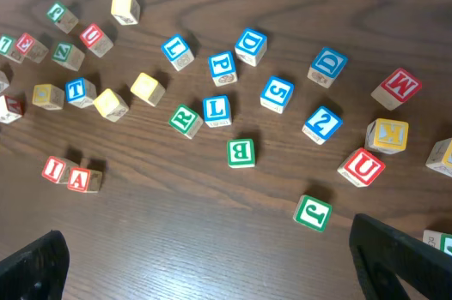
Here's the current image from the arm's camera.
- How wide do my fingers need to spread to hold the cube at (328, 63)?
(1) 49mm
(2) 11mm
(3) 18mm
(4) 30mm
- 4
